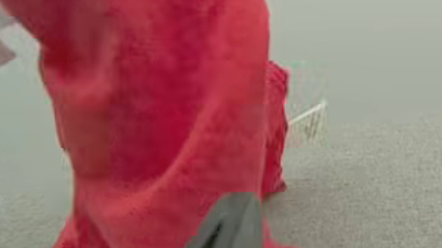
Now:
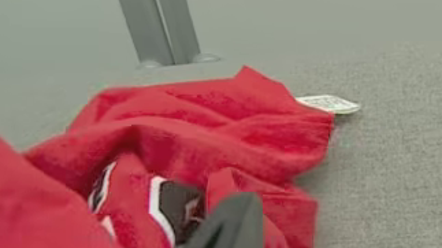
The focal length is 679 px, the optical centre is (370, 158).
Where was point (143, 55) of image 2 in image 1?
hidden
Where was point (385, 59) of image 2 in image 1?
[400, 133]
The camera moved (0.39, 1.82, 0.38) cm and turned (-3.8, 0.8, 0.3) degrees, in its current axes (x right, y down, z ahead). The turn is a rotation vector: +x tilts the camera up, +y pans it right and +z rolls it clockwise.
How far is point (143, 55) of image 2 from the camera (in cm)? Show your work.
Same point in image 1: hidden, so can't triangulate
Depth ~ 79.9 cm
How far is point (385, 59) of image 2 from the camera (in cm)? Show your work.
Same point in image 1: (400, 133)
Lens distortion: small
Without the rotation = (400, 133) rotated by (3.8, -0.8, -0.3) degrees = (390, 88)
Disparity in y = 88 - 59 = 29 px
Pixels from centre = 88 - 158 = -70 px
Depth = (focal length * move down - pixels from centre * move ahead) / disparity = (679 * 1.82 - (-70) * 0.38) / 29 = (1235.78 - (-26.6)) / 29 = 1262.38 / 29 = 43.5 cm
